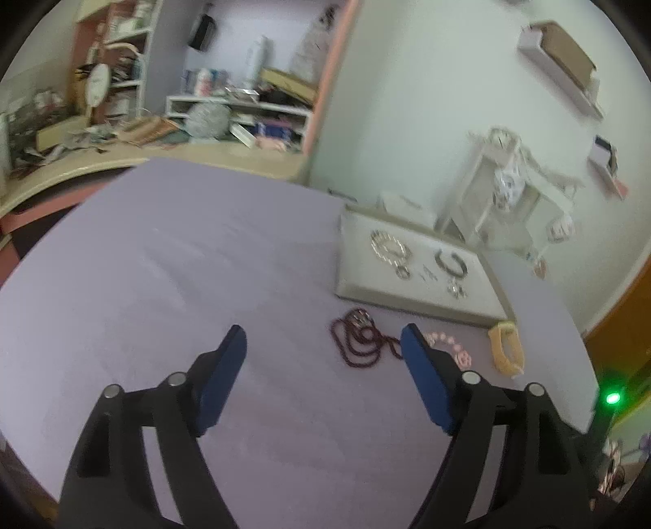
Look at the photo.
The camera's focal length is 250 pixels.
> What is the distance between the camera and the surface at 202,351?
The surface at 202,351 sits 0.190 m from the camera.
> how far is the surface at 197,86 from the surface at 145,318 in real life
The Euclidean distance from the surface at 145,318 to the surface at 197,86 measures 0.742 m.
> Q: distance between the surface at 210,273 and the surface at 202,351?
Measured point to point, the surface at 210,273 and the surface at 202,351 are 0.094 m apart.
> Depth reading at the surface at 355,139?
From the lens, the surface at 355,139 is about 0.816 m away.
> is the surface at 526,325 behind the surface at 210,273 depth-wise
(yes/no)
Yes.
